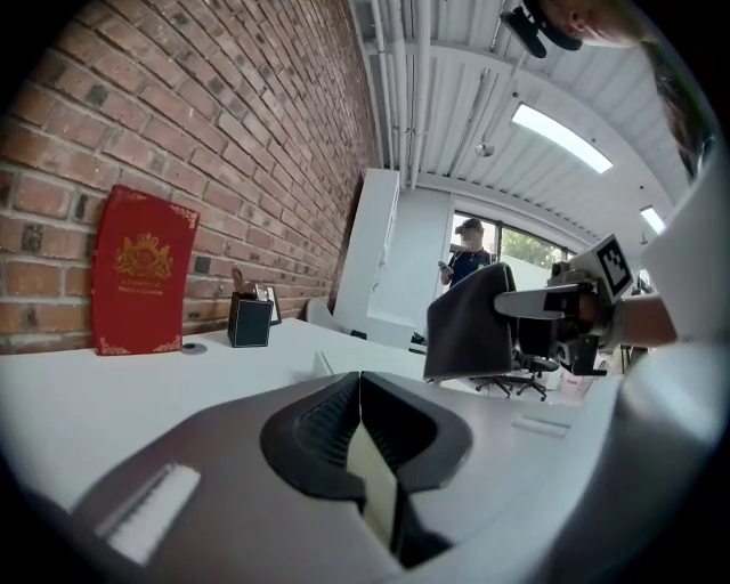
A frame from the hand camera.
<question>How far away does the surface at column 367, row 175 sit from the point where this was shot, in centimetres?</question>
<answer>Estimated at 126 cm.</answer>
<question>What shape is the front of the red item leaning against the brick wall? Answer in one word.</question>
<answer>Rectangular</answer>
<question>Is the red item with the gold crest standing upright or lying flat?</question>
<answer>It is standing upright against the wall.</answer>
<question>Judge whether the surface at column 477, row 155 lies more than 71 cm away from the camera. Reply YES or NO.</question>
<answer>YES</answer>
<question>Could you estimate how far the spot at column 478, row 324 is from the camera, in centimetres?</question>
<answer>Around 16 cm.</answer>
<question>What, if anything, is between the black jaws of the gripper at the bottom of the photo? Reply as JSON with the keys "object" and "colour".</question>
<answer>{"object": "thin flat piece", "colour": "pale cream"}</answer>
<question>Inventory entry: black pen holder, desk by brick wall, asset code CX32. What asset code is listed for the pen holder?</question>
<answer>Asset code CX32</answer>
